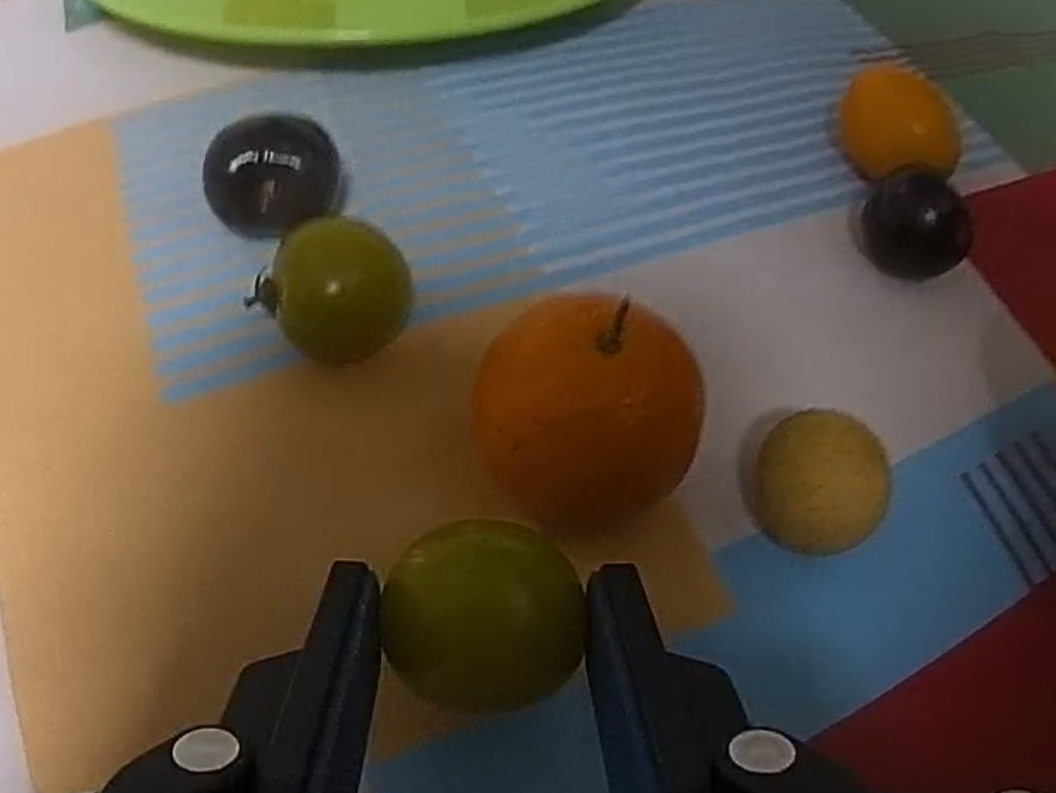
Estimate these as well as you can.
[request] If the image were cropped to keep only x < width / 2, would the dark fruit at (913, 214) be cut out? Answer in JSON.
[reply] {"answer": "yes"}
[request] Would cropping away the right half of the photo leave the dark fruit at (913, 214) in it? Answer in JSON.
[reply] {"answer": "no"}
